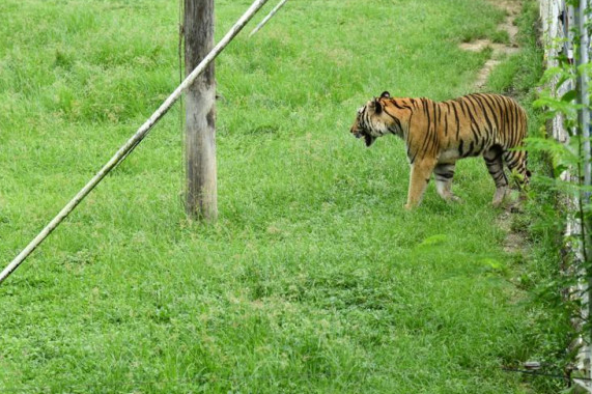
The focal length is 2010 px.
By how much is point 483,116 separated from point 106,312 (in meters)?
5.38

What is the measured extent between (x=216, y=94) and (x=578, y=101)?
883 centimetres

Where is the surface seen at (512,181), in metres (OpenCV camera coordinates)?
(1.79, -0.12, 16.55)

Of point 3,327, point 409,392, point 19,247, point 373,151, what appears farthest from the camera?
point 373,151

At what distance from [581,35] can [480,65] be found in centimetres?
1761

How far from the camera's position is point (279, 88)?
23319mm

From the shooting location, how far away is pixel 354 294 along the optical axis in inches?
523

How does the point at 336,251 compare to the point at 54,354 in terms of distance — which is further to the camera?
the point at 336,251

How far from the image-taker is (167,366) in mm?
11281

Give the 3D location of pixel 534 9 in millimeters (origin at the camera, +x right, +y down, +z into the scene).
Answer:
(3610, -2833, 30400)

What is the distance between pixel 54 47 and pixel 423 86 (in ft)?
16.3

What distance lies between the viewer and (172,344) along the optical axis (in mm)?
11868

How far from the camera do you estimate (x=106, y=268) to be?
1443 cm

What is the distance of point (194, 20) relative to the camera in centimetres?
1625

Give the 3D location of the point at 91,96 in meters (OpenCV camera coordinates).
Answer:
(-2.27, -1.11, 22.44)

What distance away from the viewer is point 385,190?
17.7m

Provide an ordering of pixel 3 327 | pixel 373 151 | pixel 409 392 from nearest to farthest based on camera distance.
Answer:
pixel 409 392, pixel 3 327, pixel 373 151

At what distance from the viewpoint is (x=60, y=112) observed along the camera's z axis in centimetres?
2180

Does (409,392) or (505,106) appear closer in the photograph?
(409,392)

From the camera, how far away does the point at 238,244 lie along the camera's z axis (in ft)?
49.8

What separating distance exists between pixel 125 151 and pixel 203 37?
3.55 metres

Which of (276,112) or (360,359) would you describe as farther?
(276,112)

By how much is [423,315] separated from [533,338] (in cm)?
99
